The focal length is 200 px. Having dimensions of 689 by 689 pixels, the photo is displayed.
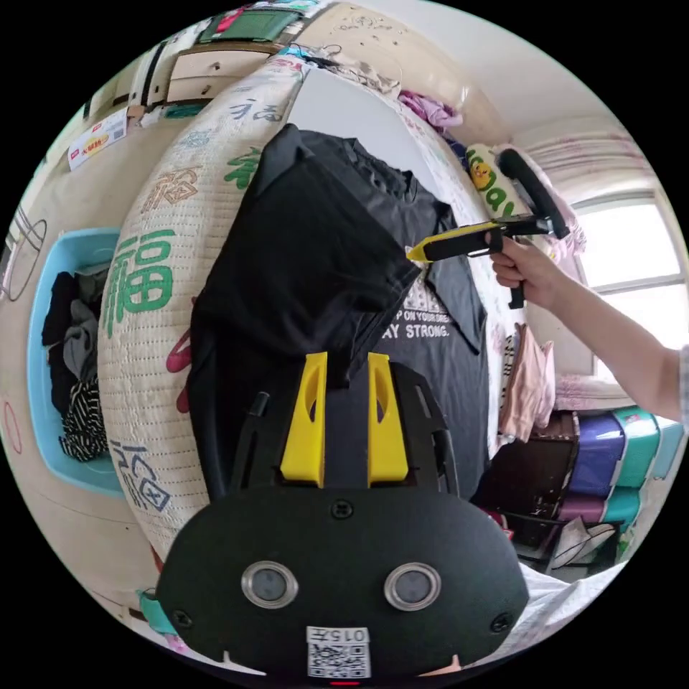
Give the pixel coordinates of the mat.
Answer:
(143, 288)

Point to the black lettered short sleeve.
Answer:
(303, 288)

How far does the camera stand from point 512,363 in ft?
1.99

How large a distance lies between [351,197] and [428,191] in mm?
322

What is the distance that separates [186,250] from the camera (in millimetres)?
157

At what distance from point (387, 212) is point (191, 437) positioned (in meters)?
0.42

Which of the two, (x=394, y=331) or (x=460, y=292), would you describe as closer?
(x=394, y=331)

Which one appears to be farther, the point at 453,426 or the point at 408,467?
the point at 453,426

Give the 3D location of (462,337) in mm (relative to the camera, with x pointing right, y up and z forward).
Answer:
(247, 29, 384)

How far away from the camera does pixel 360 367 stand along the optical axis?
0.23 m

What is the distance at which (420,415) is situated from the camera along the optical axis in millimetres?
80

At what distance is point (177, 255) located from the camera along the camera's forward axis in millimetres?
152

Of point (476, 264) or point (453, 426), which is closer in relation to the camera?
point (453, 426)

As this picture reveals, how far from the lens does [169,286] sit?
0.482 ft

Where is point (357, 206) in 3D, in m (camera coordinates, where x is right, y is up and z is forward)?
(0.017, 0.216, 0.255)

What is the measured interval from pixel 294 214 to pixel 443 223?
40.1cm

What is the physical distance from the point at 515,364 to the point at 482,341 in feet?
1.06

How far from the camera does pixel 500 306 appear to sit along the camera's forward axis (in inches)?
26.02

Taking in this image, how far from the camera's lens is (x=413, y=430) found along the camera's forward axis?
7.4cm
